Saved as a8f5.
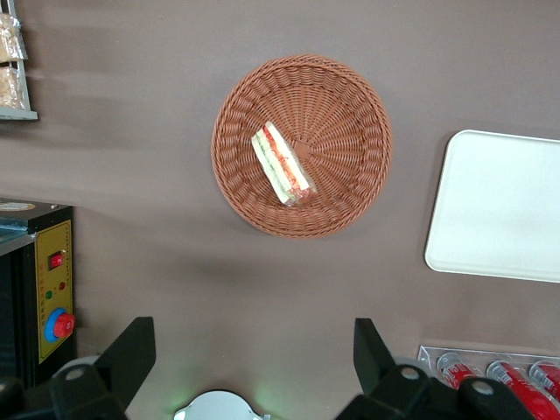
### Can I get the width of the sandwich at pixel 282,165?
roughly 5.5 cm

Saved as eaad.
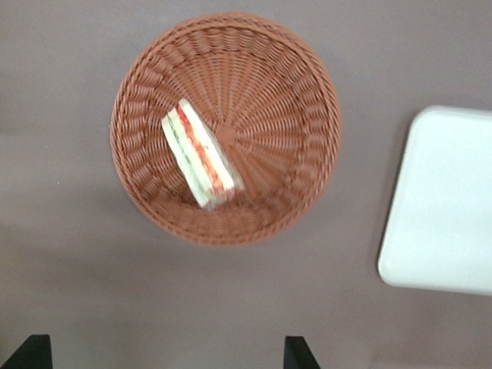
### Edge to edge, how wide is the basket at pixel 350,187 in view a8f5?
roughly 29.1 cm

